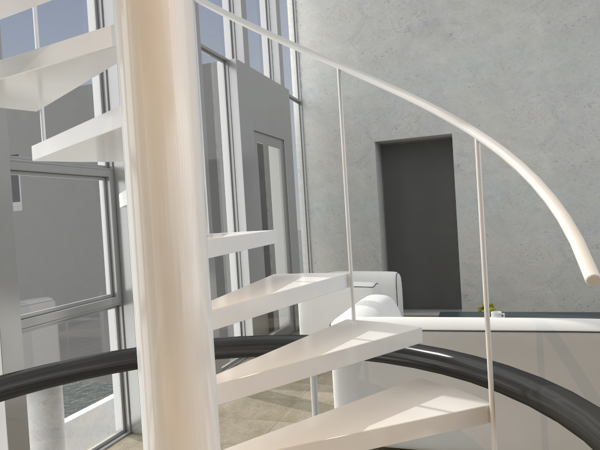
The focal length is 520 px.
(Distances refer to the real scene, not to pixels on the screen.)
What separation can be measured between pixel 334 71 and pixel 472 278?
2.98m

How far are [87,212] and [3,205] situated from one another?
0.66 meters

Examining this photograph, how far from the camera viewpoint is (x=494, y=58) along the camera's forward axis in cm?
580

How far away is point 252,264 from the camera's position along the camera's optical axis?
15.6 feet

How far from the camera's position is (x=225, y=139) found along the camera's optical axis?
4629 millimetres

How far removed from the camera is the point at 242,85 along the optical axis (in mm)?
4743

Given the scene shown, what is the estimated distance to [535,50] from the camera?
5.66m

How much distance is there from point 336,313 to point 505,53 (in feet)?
12.0

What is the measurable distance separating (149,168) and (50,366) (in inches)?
52.4

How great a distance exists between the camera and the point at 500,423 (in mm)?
2382

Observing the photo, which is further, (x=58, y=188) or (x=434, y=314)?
(x=434, y=314)

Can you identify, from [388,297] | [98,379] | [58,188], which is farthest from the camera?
[388,297]

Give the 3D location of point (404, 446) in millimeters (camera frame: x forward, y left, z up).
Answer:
(2528, -506, -1079)

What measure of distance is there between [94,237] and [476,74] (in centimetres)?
463

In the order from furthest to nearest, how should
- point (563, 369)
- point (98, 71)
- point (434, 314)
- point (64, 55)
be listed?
1. point (434, 314)
2. point (563, 369)
3. point (98, 71)
4. point (64, 55)

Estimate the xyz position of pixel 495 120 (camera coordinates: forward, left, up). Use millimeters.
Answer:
(5817, -2188, 1171)

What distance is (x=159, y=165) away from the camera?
50.2 inches

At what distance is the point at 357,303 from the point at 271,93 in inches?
118

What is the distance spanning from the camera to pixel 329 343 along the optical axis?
6.03 ft

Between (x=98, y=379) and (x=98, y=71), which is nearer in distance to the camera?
(x=98, y=71)

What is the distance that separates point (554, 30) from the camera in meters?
5.59

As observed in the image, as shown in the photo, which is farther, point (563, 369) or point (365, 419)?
point (563, 369)

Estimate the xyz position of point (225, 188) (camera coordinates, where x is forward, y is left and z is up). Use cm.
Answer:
(458, 65, 32)
